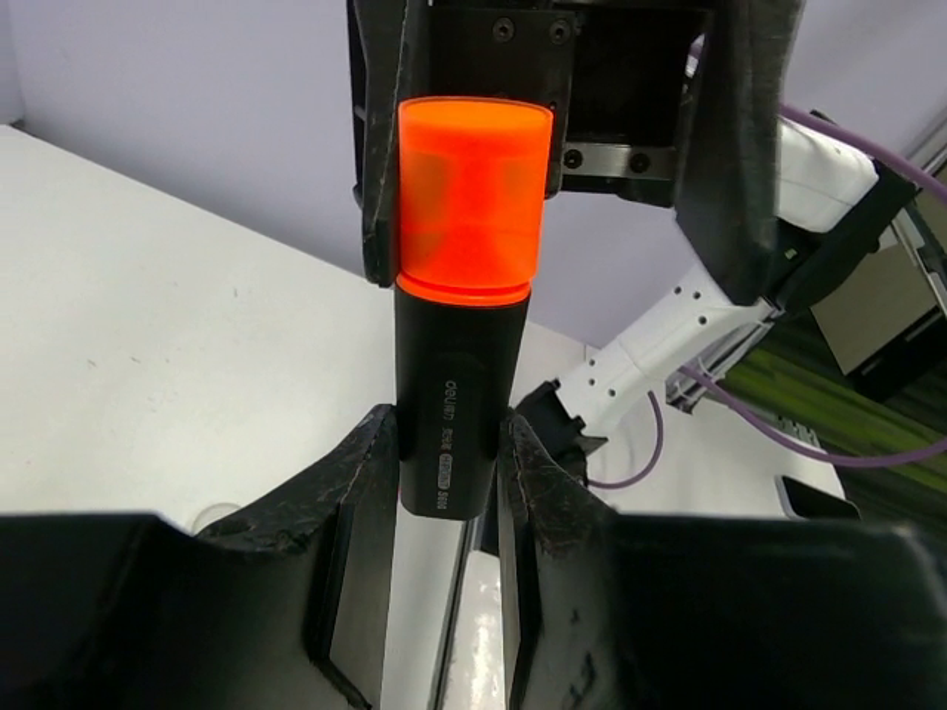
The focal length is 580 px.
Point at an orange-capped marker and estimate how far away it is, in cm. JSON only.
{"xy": [475, 154], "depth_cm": 9.9}
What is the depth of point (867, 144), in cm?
39.9
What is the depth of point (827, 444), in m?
2.553
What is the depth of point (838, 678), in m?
0.029
